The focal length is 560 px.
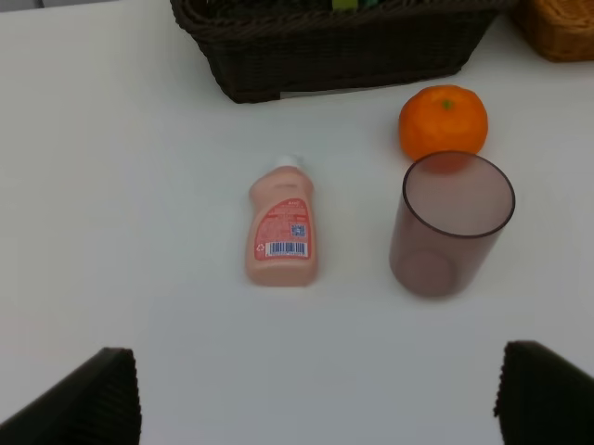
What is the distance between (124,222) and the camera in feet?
1.519

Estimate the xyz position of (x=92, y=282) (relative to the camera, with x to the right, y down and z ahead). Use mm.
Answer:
(-159, 42, 432)

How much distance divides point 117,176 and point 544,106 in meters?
0.406

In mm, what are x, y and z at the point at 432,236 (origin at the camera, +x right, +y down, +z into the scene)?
(83, 6, 354)

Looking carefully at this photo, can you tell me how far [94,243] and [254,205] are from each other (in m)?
0.131

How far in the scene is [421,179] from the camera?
0.392 metres

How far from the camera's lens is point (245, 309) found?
1.389 feet

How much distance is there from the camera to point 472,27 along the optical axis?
505 millimetres

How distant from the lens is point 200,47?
1.586 feet

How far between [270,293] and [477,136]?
0.700ft

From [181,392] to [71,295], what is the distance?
0.379ft

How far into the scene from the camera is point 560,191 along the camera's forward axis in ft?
1.621

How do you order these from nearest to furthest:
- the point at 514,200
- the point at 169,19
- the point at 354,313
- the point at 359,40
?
the point at 514,200, the point at 354,313, the point at 359,40, the point at 169,19

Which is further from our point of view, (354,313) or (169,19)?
(169,19)

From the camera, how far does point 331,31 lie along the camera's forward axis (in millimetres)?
473

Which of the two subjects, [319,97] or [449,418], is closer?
[449,418]

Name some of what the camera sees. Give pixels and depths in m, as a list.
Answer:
- dark basket (325,56): 0.501 m
- mandarin (443,121): 0.461 m
- bottle (280,236): 0.419 m

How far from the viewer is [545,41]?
56.6 cm
